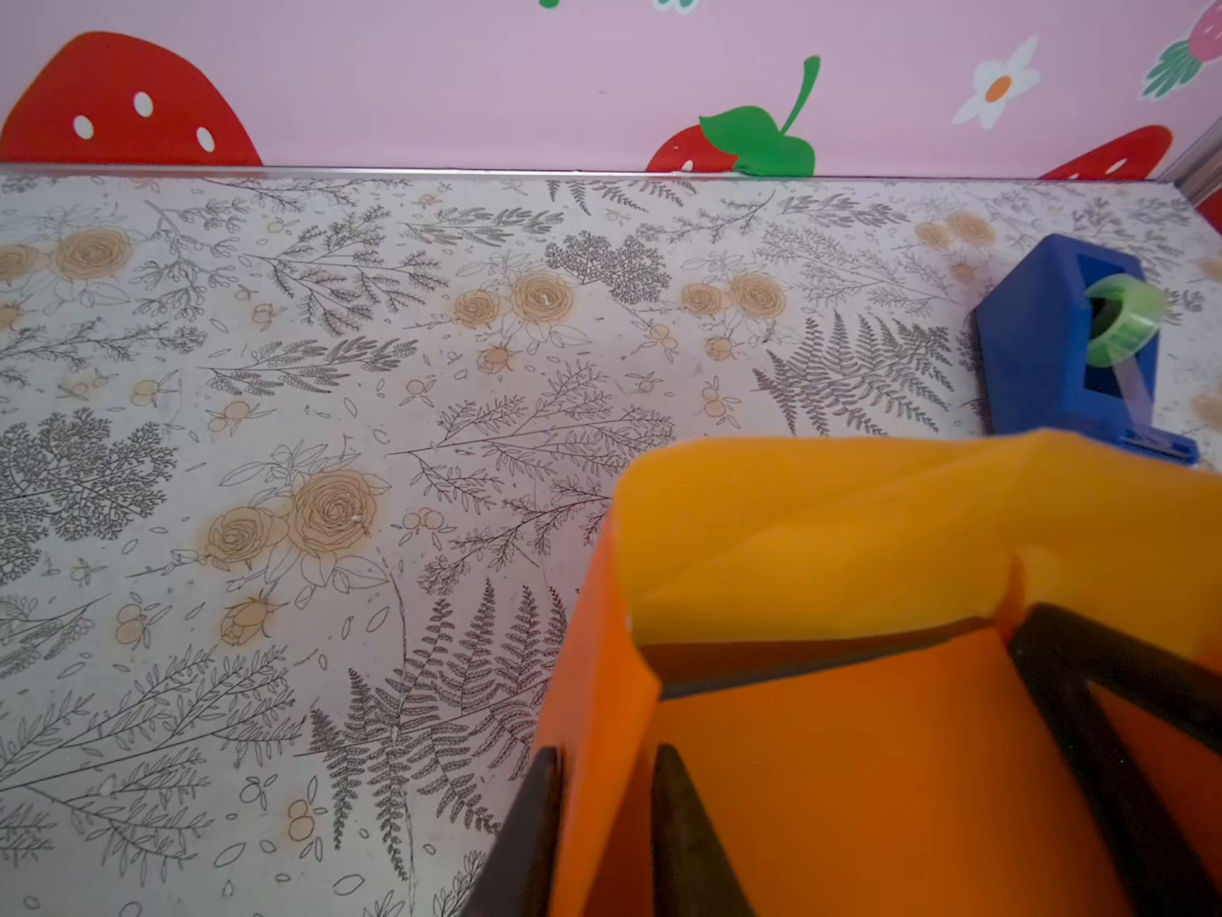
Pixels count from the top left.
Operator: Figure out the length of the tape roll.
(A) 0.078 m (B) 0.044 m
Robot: B
